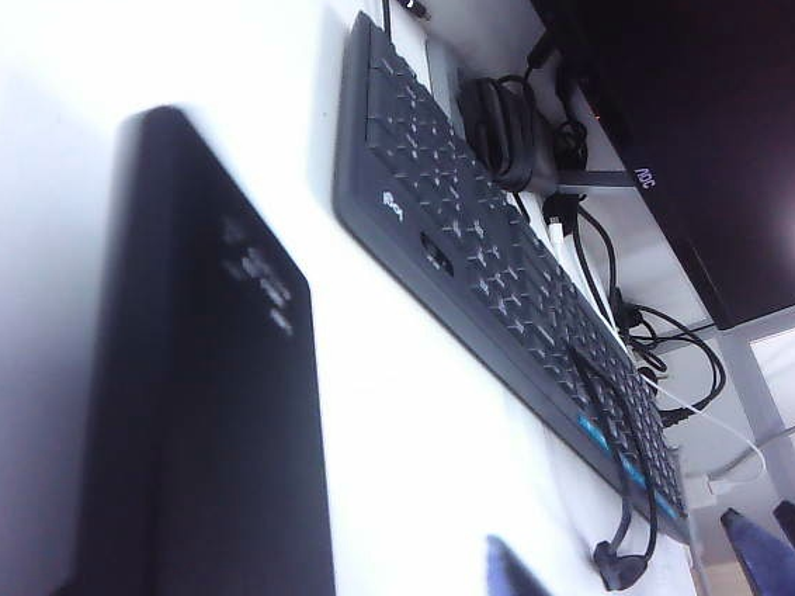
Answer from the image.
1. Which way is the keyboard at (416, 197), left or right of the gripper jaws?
Right
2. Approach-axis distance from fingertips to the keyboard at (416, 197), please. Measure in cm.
~20.3 cm
